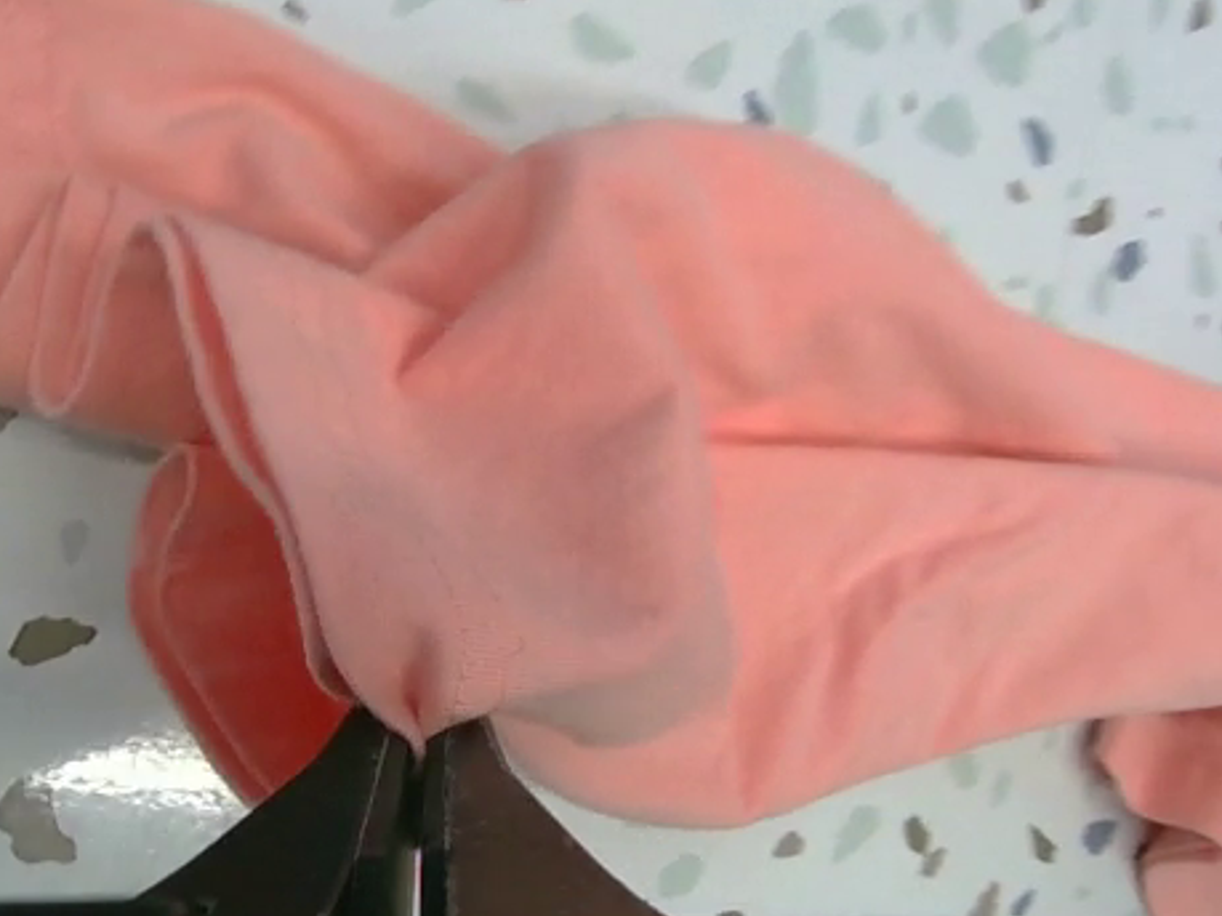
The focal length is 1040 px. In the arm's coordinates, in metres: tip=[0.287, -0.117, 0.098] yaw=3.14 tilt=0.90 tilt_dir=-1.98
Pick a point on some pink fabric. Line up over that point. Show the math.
Pink fabric: at (621, 440)
Where the gripper would land: (277, 631)
Error right in the picture: about 0.046 m
Error up in the picture: about 0.039 m
Picture right, in the arm's axes = (cos(yaw), sin(yaw)) = (cos(3.14), sin(3.14)) = (-1.000, 0.002)
Picture up, in the arm's axes = (-sin(yaw), cos(yaw)) = (-0.002, -1.000)
Move = error right * picture right + error up * picture up = 0.046 * (-1.000, 0.002) + 0.039 * (-0.002, -1.000) = (-0.046, -0.039) m
New position = tip + move = (0.287, -0.117) + (-0.046, -0.039) = (0.241, -0.156) m
Length of the move = sqrt((-0.046)^2 + (-0.039)^2) = 0.060 m
Lined up already (within 0.02 m)? 0.060 >= 0.02, so no
